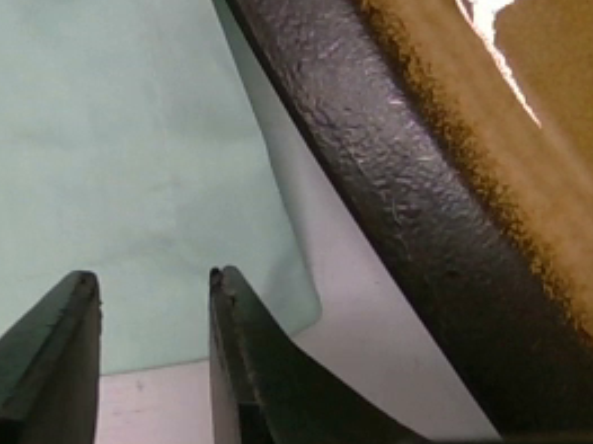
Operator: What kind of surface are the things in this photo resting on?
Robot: They are resting on a plain, pale whitish surface.
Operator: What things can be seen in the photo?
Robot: A pale green cloth, part of a glossy brown dish with a dark rim, and dark gripper fingers.
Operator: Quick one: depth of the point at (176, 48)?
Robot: around 8 in
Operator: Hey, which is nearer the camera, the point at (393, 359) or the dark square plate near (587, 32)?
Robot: the dark square plate near (587, 32)
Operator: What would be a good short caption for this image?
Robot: Gripper above a green cloth beside a brown dish
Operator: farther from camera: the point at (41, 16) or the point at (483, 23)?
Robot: the point at (41, 16)
